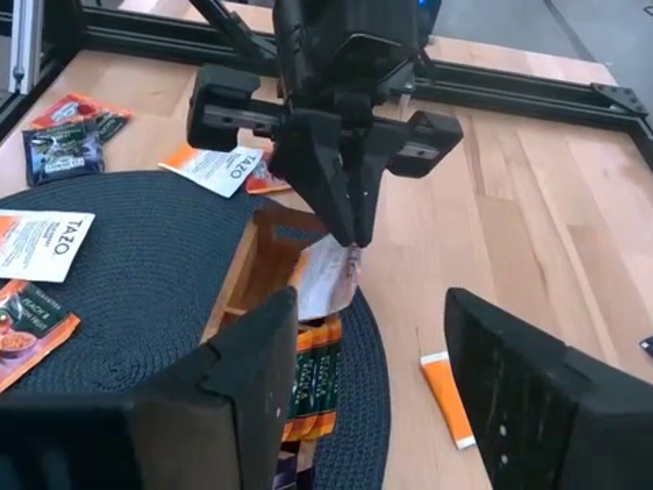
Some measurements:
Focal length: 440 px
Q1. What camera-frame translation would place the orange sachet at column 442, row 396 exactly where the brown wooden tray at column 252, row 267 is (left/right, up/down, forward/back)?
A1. left 140 millimetres; up 91 millimetres; forward 22 millimetres

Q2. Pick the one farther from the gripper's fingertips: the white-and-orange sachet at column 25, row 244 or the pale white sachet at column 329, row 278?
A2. the white-and-orange sachet

